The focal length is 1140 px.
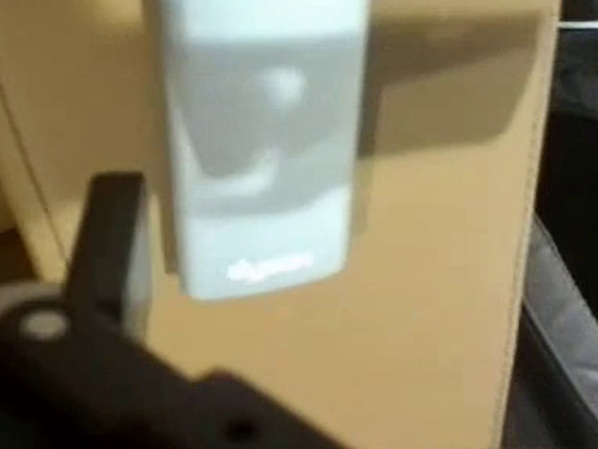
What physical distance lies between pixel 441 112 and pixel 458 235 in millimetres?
39

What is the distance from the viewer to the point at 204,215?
7.79 inches

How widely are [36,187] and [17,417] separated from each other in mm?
83

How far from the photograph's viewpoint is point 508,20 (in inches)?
7.55

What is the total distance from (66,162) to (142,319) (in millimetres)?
56

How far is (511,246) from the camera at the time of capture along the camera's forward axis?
24.5 centimetres

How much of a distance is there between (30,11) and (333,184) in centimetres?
6.3

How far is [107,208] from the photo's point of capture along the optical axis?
0.141 meters

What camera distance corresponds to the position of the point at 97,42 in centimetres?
17.1

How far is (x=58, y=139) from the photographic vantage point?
18.3cm

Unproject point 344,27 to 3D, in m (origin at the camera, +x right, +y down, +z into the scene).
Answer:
(0.007, -0.031, 0.176)

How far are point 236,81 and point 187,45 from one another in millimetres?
12

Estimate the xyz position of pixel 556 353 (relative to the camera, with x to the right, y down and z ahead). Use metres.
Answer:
(0.120, 0.059, 0.551)

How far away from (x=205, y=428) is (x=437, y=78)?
0.381ft

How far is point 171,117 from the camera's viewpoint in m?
0.182

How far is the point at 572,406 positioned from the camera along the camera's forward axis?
1.762 feet

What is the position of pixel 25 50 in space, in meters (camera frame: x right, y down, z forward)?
(-0.041, -0.026, 0.168)

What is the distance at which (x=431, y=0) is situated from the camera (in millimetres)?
183
